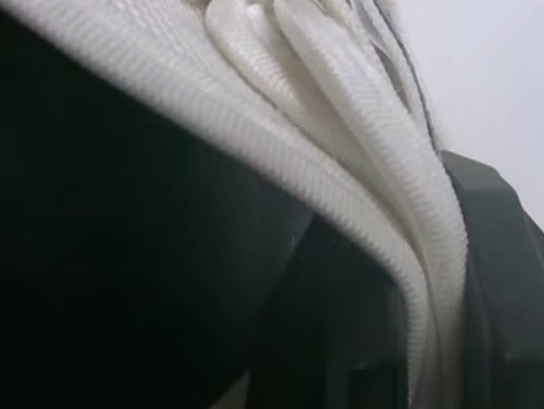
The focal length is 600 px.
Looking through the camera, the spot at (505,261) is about 6 centimeters away.
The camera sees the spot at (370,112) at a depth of 6 centimeters.
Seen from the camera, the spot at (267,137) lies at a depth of 6 centimeters.
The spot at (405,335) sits 6 centimeters from the camera.
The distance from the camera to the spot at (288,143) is 6 centimeters.
